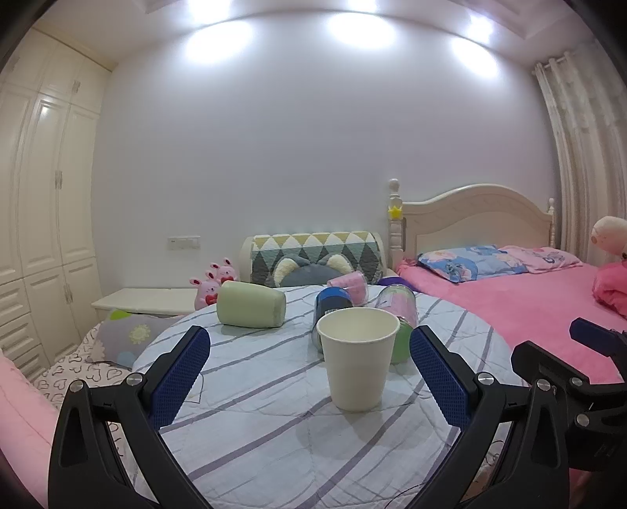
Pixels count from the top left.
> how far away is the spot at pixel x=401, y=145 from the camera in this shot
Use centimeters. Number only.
127.5
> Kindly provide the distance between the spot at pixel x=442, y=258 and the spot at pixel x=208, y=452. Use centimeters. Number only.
129.5
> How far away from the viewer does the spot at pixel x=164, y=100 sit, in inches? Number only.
46.7
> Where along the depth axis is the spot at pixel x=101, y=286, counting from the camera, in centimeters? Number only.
143.3
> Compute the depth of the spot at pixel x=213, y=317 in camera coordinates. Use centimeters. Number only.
42.0
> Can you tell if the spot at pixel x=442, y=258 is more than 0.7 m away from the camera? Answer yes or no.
Yes.
